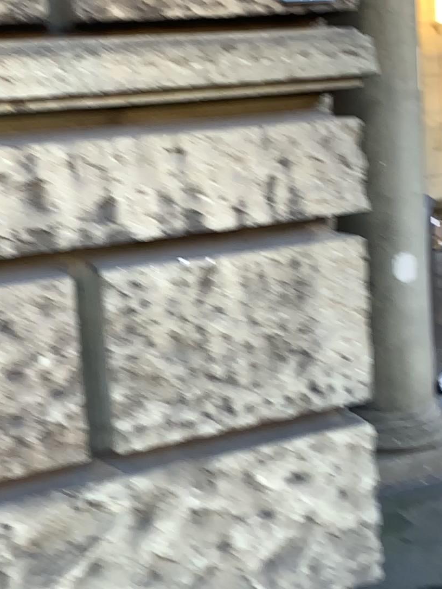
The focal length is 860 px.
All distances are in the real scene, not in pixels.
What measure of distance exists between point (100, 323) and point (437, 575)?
1637 millimetres

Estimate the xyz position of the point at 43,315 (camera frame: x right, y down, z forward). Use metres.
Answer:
(-0.40, 0.05, 1.95)

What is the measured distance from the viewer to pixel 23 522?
2026mm

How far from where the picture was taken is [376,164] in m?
3.47

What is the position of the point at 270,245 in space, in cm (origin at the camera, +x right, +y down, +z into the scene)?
(13, -12, 219)

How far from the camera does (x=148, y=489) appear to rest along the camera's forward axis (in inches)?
84.1

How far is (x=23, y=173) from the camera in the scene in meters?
1.87

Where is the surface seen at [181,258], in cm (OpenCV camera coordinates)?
(-10, -9, 210)

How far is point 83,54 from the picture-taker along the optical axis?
1864 millimetres

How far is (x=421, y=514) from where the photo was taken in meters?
3.39

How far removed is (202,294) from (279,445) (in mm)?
462

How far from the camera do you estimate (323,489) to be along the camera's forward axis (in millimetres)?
2314

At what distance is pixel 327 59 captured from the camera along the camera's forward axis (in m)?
2.07

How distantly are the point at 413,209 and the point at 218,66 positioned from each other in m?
1.85

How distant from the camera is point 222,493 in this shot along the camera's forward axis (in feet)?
7.25

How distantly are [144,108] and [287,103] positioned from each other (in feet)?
1.26

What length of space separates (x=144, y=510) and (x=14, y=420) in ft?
1.34
